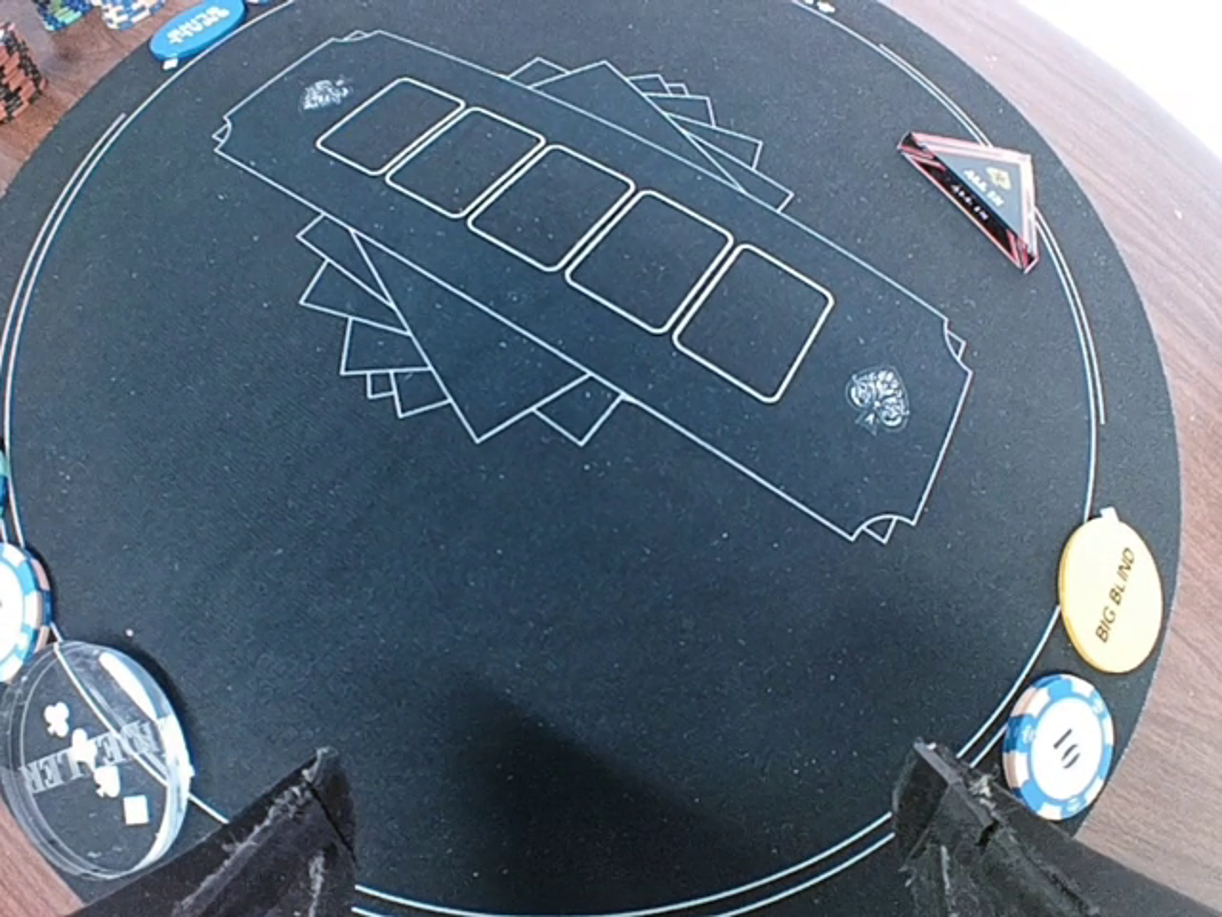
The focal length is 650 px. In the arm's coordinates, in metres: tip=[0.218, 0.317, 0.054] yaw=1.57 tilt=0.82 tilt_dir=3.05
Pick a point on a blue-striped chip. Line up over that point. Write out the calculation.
Blue-striped chip: pixel (1058, 749)
Going straight down, the gripper lands at: (613, 777)
Gap right in the image: about 0.119 m
Gap up in the image: about -0.008 m, after correcting for the viewing angle (in raw pixels, the point is above the landing spot)
Image right, in the arm's axes = (cos(yaw), sin(yaw)) = (cos(1.57), sin(1.57)) = (0.001, 1.000)
Image up, in the arm's axes = (-sin(yaw), cos(yaw)) = (-1.000, 0.001)
Move = gap right * image right + gap up * image up = 0.119 * (0.001, 1.000) + (-0.008) * (-1.000, 0.001) = (0.008, 0.119) m
New position = tip + move = (0.218, 0.317) + (0.008, 0.119) = (0.226, 0.436) m
Length of the move = sqrt(0.008^2 + 0.119^2) = 0.119 m
Lined up to begin with (within 0.02 m)? 0.119 >= 0.02, so no
